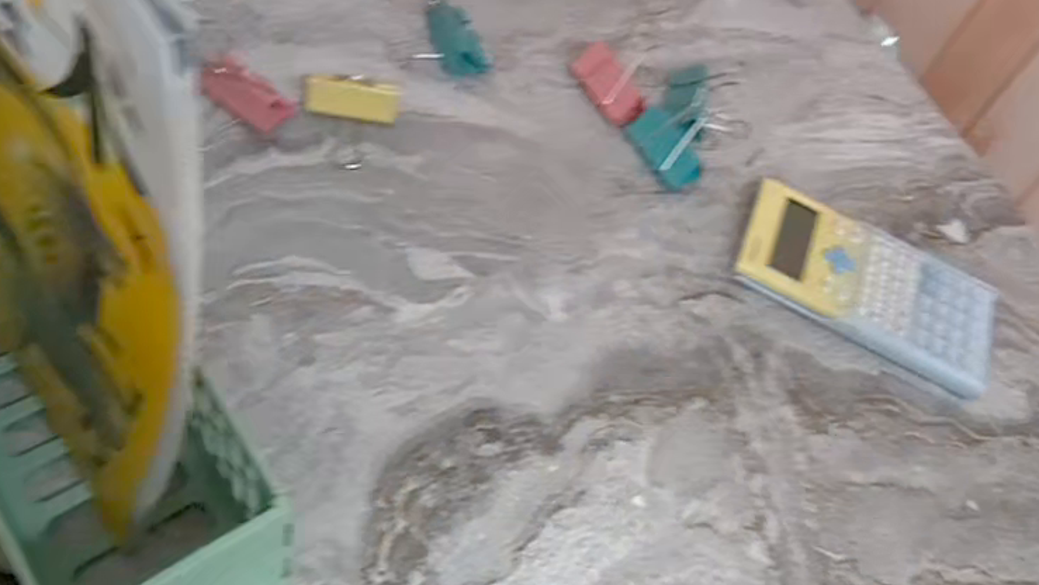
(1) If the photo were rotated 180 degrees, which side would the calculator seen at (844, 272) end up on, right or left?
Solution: left
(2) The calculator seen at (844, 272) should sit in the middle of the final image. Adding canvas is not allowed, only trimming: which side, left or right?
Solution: left
